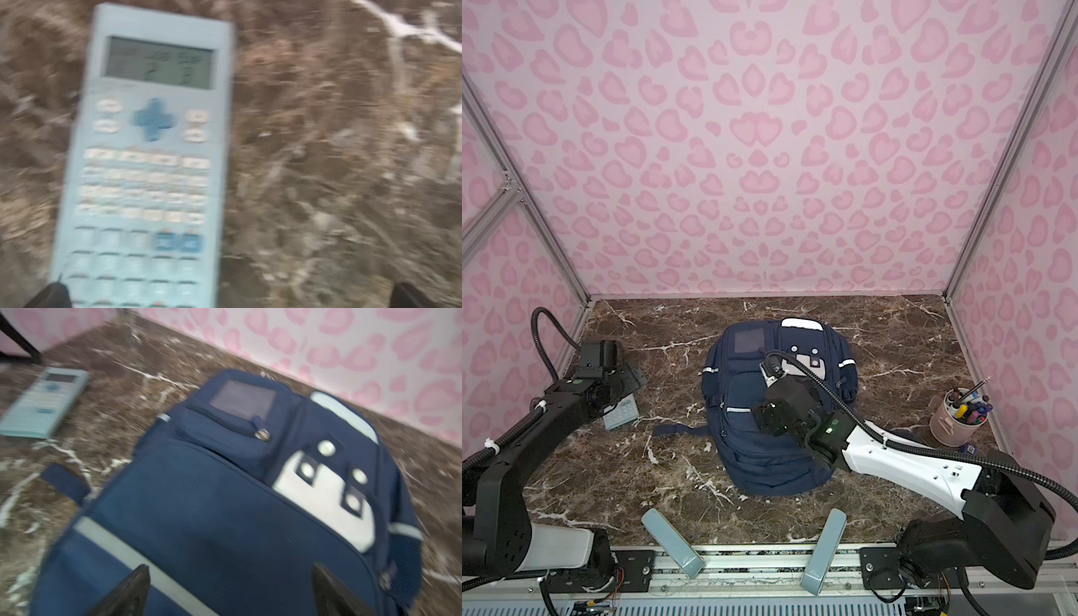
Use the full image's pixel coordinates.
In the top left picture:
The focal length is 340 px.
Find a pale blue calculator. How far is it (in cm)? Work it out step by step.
Location: (145, 173)
Edges: (66, 170), (225, 183)
Apparent span = √((225 − 66)² + (183 − 170)²) = 160 px
Real span ≈ 8.2 cm
Depth = focal length × real span ÷ apparent span = 340 × 8.2 ÷ 160 = 17.4 cm
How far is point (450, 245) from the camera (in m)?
0.213
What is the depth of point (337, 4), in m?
0.232
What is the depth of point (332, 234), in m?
0.203
